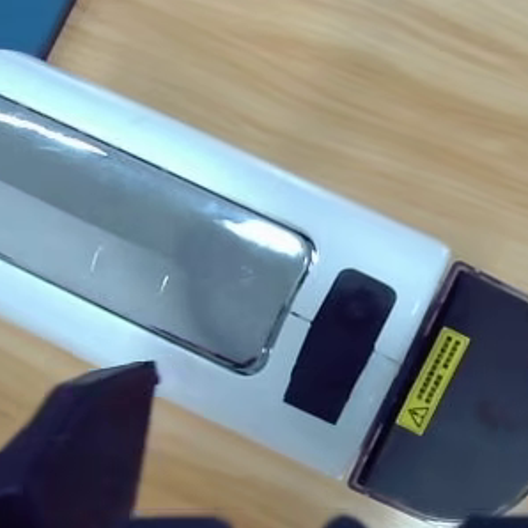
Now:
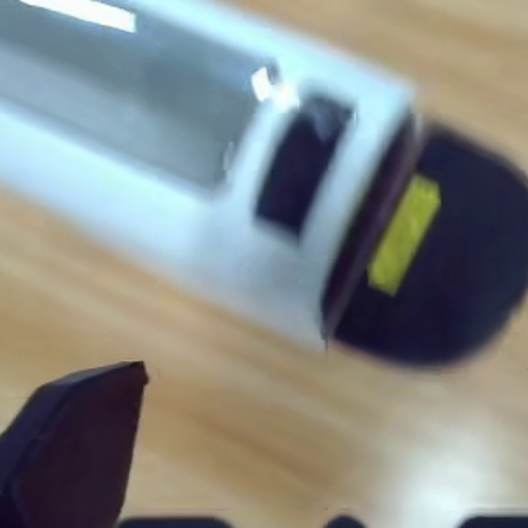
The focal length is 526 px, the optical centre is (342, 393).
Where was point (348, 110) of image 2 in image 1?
[386, 289]
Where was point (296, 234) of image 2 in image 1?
[332, 412]
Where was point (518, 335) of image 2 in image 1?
out of view
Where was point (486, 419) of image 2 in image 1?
hidden
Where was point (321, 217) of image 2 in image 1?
[358, 396]
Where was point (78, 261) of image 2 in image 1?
hidden
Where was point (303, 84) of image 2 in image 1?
[340, 261]
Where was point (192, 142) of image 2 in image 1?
[224, 318]
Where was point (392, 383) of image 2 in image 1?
hidden
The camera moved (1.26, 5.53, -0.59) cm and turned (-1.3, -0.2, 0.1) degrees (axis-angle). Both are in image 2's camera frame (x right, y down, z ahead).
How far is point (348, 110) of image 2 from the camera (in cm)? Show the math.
In image 1: (386, 289)
Lens distortion: small
With the camera's turn undone = (386, 289) rotated by (1.3, 0.2, -0.1) degrees = (388, 276)
Parallax in y = 276 − 110 = 166 px
Pixels from centre = 276 − 393 = -117 px
Depth = (focal length × move down − pixels from centre × move ahead) / parallax = (526 × 5.53 − (-117) × (-0.59)) / 166 = (2908.78 − 69.03) / 166 = 2839.75 / 166 = 17.1 cm
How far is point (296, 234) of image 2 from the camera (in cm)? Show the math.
In image 1: (332, 412)
Lens distortion: small
With the camera's turn undone = (332, 412) rotated by (1.3, 0.2, -0.1) degrees = (334, 400)
Parallax in y = 400 − 234 = 166 px
Pixels from centre = 400 − 393 = 7 px
Depth = (focal length × move down − pixels from centre × move ahead) / parallax = (526 × 5.53 − 7 × (-0.59)) / 166 = (2908.78 − (-4.13)) / 166 = 2912.91 / 166 = 17.5 cm
